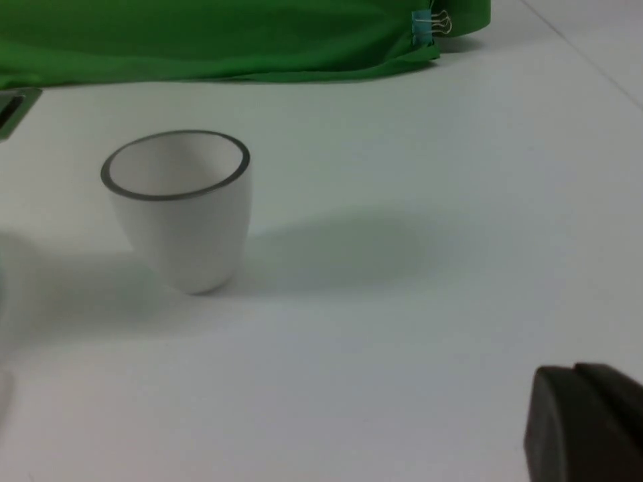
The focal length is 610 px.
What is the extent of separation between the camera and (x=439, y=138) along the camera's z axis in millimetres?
513

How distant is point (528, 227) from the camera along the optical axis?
0.403m

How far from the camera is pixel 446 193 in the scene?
1.453 ft

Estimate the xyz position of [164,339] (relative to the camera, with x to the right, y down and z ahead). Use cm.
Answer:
(-8.6, 5.4, 33.6)

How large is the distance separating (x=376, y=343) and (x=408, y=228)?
0.358 feet

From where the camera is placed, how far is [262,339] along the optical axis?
1.091ft

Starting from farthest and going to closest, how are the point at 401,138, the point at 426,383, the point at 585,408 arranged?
the point at 401,138 > the point at 426,383 > the point at 585,408

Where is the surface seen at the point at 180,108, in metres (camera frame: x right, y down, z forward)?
(-0.131, -0.124, 0.580)

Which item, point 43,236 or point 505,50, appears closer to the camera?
point 43,236

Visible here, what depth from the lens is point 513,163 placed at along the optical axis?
1.553ft

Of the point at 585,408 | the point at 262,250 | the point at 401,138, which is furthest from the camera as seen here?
the point at 401,138

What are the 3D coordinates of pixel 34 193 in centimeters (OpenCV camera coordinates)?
(-21.3, -3.5, 46.6)

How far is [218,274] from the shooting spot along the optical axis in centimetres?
35.4

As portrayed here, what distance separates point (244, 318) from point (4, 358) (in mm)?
126

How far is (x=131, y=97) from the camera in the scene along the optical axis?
1.995 feet

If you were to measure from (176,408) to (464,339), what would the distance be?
15.2 cm

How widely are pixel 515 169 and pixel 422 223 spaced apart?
0.107 meters

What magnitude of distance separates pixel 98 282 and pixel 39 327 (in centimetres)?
4.3

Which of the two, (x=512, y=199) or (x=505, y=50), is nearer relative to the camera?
(x=512, y=199)

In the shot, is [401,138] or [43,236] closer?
[43,236]

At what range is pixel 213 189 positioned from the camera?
31.0 cm

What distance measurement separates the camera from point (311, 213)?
0.429m

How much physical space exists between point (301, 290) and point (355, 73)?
0.329 metres
